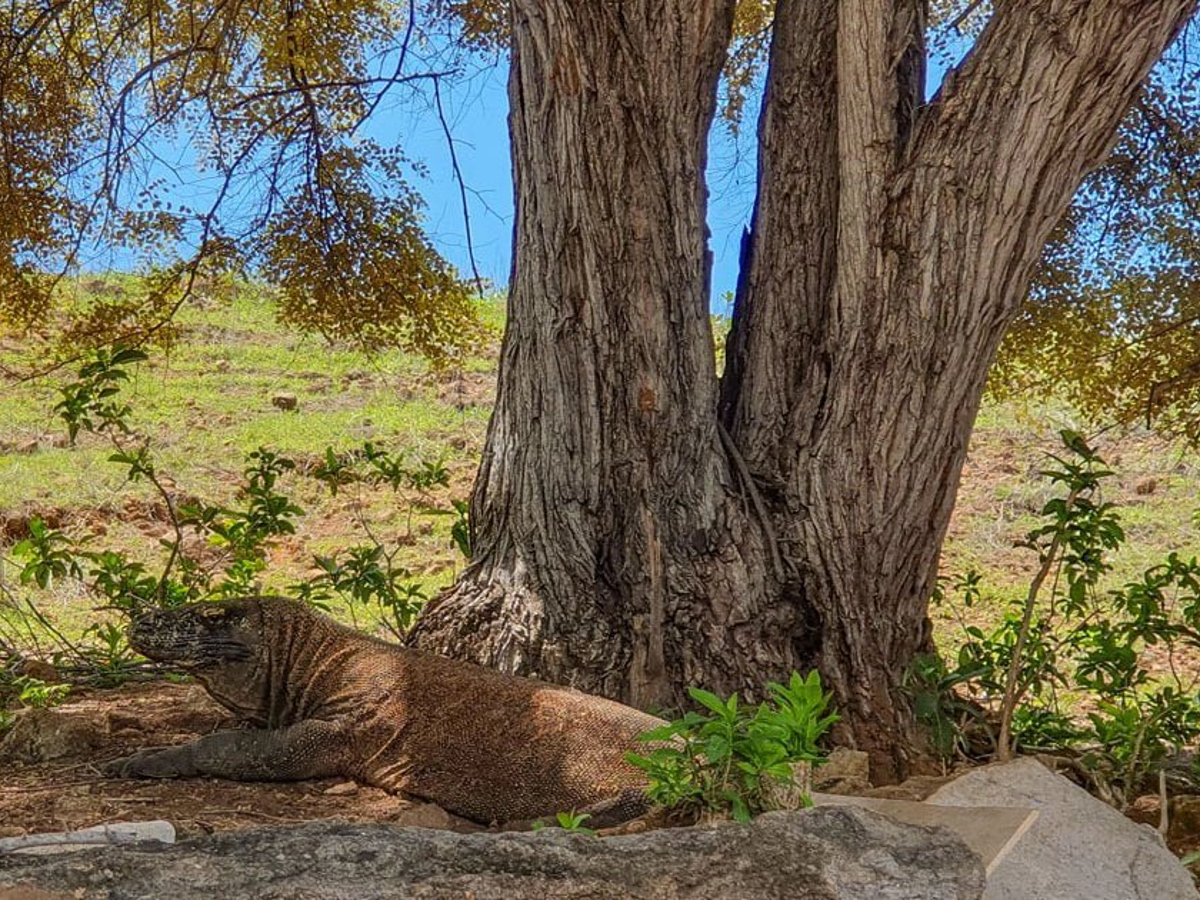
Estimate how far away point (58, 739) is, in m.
3.90
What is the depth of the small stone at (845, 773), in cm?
358.4
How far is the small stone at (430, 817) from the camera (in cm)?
352.1
